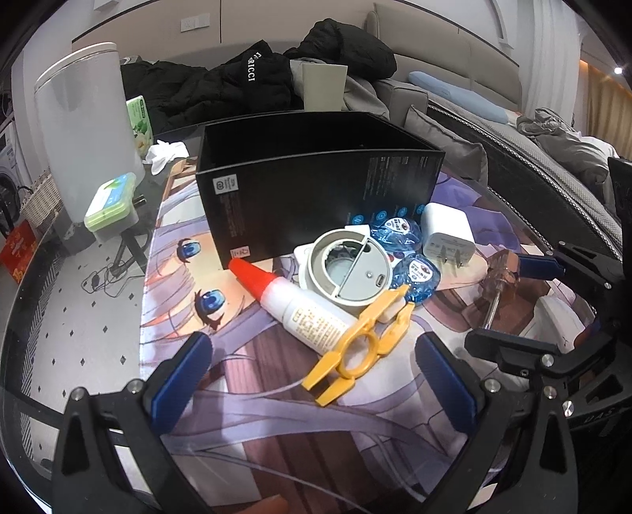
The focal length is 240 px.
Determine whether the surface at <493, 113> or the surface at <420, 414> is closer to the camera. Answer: surface at <420, 414>
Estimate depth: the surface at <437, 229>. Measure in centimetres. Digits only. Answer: 16.2
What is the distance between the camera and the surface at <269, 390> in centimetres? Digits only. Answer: 11.0
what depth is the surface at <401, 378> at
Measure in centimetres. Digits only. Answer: 11.5
